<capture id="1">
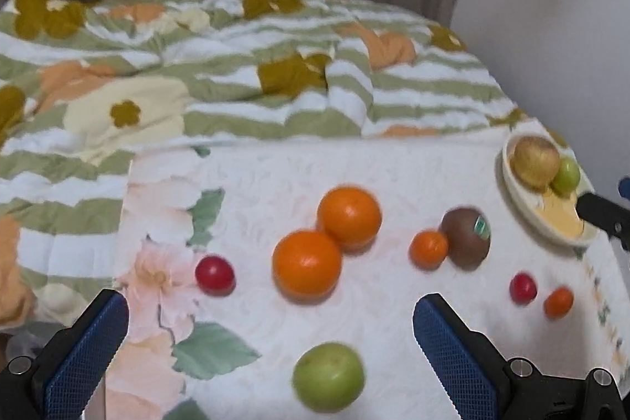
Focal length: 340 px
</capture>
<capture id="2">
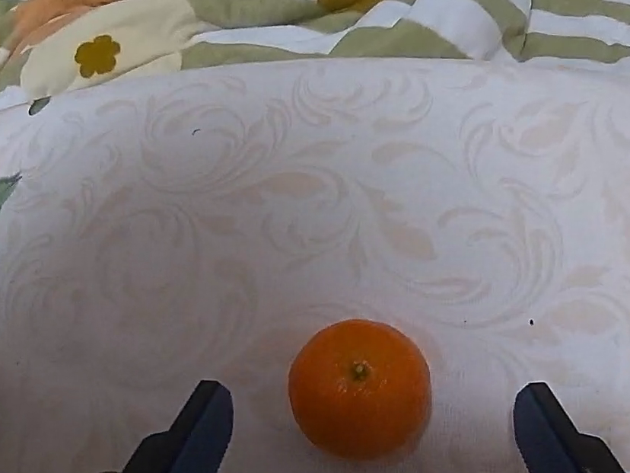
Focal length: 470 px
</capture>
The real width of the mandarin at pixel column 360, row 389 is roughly four centimetres.
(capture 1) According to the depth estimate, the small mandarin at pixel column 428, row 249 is twenty-nine centimetres from the camera.
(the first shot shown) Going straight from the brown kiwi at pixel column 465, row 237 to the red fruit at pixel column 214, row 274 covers twenty-three centimetres.
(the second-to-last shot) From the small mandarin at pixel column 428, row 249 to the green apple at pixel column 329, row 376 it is fifteen centimetres.
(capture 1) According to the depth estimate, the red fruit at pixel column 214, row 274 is twenty-seven centimetres from the camera.
